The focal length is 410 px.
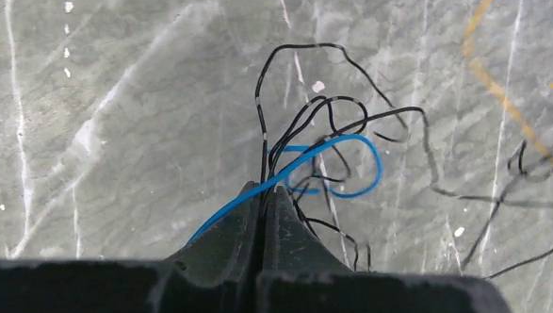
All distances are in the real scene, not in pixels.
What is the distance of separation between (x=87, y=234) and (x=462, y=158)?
0.227 meters

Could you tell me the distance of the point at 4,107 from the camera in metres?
0.180

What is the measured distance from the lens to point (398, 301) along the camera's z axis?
0.107 feet

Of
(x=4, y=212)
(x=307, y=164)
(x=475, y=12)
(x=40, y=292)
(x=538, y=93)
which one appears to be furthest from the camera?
(x=538, y=93)

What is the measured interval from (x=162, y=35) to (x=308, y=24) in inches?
3.04

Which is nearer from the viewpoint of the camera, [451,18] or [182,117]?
[182,117]

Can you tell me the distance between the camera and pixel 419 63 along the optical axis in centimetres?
24.5

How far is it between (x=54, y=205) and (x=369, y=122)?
17.2 cm

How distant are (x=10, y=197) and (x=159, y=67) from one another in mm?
90

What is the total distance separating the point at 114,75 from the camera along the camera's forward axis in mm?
193

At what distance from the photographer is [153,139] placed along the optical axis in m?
0.203

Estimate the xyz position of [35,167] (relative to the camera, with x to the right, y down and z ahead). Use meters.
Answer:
(-0.110, 0.005, 0.188)

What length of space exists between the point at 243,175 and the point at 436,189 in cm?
12.9

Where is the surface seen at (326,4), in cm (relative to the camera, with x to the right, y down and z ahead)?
(2.8, -8.4, 22.1)

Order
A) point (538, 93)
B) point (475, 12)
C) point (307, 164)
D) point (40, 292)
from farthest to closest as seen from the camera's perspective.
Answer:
point (538, 93) → point (475, 12) → point (307, 164) → point (40, 292)

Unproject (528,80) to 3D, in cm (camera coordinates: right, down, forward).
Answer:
(17.5, -5.3, 27.5)

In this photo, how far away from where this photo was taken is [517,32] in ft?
0.875

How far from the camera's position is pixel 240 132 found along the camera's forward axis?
0.709 ft

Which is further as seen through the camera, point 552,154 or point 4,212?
point 552,154

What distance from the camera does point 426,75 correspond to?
0.248 metres

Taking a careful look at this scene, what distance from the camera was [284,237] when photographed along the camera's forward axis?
0.094 m

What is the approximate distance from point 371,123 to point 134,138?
133mm

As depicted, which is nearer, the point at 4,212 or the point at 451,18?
the point at 4,212
